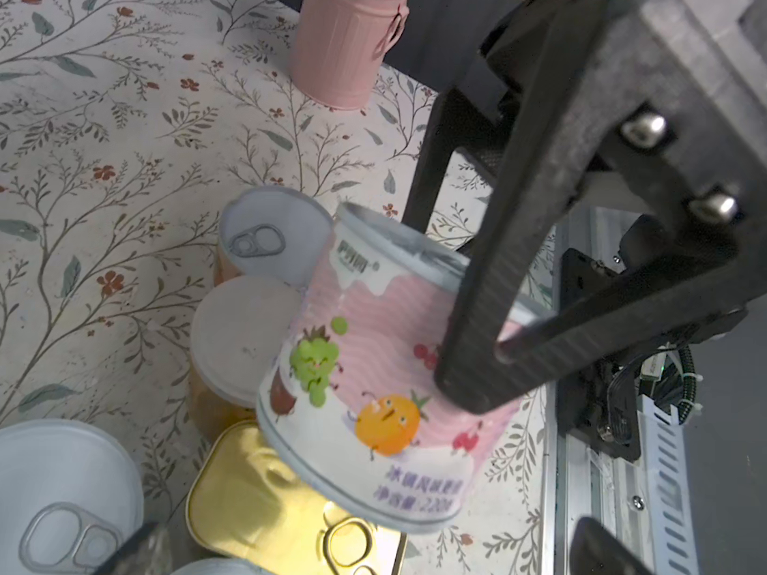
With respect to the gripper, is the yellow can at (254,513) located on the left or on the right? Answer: left
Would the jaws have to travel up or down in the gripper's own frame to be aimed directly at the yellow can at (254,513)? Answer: down
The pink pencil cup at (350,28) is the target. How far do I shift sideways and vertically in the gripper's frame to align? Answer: left: 0.010m; up: 0.092m
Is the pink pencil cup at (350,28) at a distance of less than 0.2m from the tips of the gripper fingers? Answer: no
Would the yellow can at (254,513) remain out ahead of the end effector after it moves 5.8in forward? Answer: no
